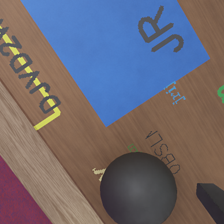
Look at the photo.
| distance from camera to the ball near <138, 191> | 0.234 m |
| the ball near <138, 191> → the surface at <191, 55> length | 0.115 m |
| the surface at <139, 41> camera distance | 0.268 m |
